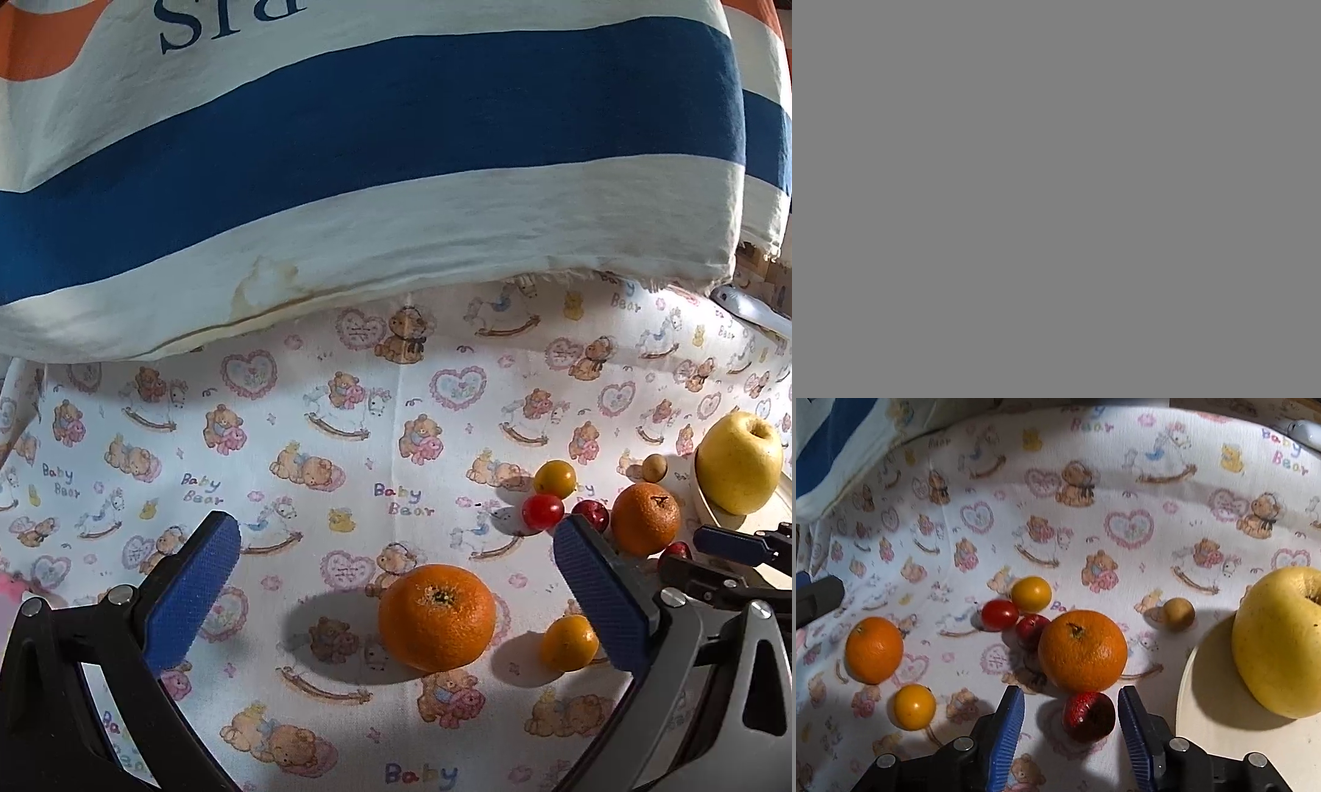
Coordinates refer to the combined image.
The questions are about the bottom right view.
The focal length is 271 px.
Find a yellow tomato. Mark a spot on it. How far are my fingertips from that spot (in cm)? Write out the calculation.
Where the fingertips would meet: at (1073, 697), depth ≈ 12.9 cm
Yellow tomato: at (1030, 593), depth ≈ 19.2 cm
Ahead = object depth - fingertip depth = 19.2 - 12.9 = 6.3 cm
Right of the fingertips ≈ -3.0 cm
Down from the fingertips ≈ -5.7 cm
Straight-line distance = √(ahead² + right² + down²) = √(6.3² + (-3.0)² + (-5.7)²) = 9.0 cm
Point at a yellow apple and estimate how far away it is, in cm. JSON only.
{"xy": [1296, 641], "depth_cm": 8.8}
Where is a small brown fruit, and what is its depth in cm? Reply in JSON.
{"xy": [1178, 613], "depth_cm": 17.2}
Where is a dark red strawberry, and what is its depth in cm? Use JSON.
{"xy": [1088, 716], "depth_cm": 12.4}
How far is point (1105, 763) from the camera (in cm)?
12.5
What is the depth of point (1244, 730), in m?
0.120
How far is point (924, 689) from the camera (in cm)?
14.0
